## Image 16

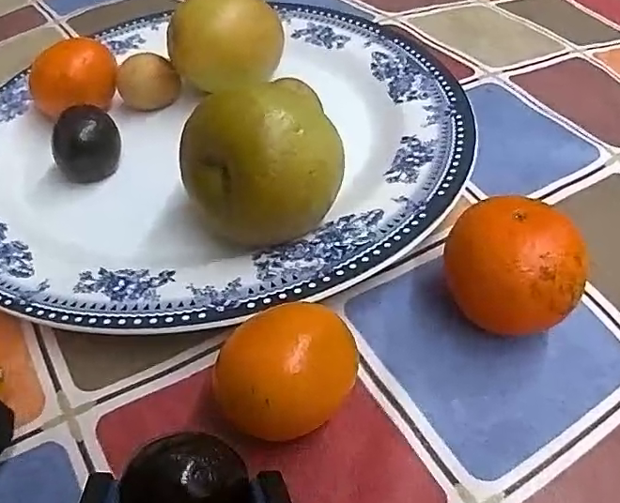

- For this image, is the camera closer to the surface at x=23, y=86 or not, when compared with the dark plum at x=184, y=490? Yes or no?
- no
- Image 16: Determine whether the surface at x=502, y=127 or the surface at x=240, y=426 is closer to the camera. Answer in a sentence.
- Of the surface at x=240, y=426 and the surface at x=502, y=127, the one nearer the lens is the surface at x=240, y=426.
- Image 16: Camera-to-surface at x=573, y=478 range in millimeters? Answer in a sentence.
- Seen from the camera, the surface at x=573, y=478 lies at a depth of 130 millimetres.
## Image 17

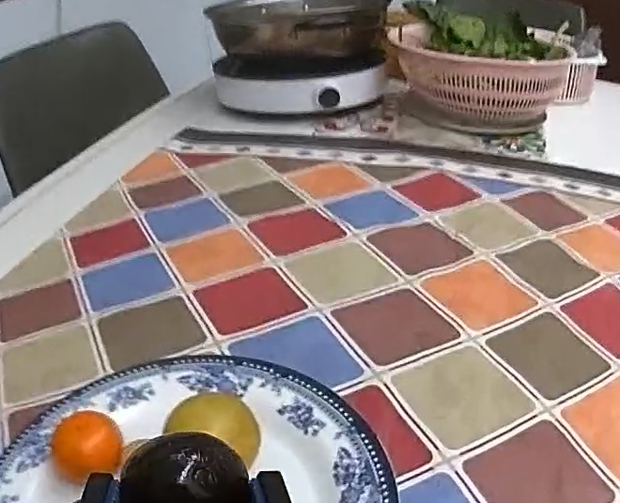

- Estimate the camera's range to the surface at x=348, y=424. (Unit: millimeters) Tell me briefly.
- The depth at the surface at x=348, y=424 is 299 millimetres.
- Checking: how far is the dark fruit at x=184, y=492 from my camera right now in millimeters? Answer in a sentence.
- The camera sees the dark fruit at x=184, y=492 at a depth of 107 millimetres.
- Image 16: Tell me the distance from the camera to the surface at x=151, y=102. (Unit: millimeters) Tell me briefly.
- The depth at the surface at x=151, y=102 is 235 millimetres.
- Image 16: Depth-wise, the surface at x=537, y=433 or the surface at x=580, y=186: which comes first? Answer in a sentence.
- In the depth comparison of the surface at x=537, y=433 and the surface at x=580, y=186, the closer one is the surface at x=537, y=433.
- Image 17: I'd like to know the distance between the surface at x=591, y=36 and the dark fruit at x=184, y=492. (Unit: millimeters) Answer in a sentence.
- distance from the surface at x=591, y=36 to the dark fruit at x=184, y=492 is roughly 958 millimetres
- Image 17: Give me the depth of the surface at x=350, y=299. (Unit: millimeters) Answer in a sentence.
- In camera coordinates, the surface at x=350, y=299 has a depth of 419 millimetres.
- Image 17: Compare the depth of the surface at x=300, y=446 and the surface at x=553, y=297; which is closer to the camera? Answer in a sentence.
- Of the two, the surface at x=300, y=446 and the surface at x=553, y=297, the one nearest the camera is the surface at x=300, y=446.
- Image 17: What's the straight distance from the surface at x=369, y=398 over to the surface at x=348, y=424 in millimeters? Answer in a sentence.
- The Euclidean distance from the surface at x=369, y=398 to the surface at x=348, y=424 measures 38 millimetres.
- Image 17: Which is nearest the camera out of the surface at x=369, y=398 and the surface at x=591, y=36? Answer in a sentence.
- Of the surface at x=369, y=398 and the surface at x=591, y=36, the lower depth value goes to the surface at x=369, y=398.
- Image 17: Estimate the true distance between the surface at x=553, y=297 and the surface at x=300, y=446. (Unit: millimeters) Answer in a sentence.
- The straight-line distance between the surface at x=553, y=297 and the surface at x=300, y=446 is 235 millimetres.
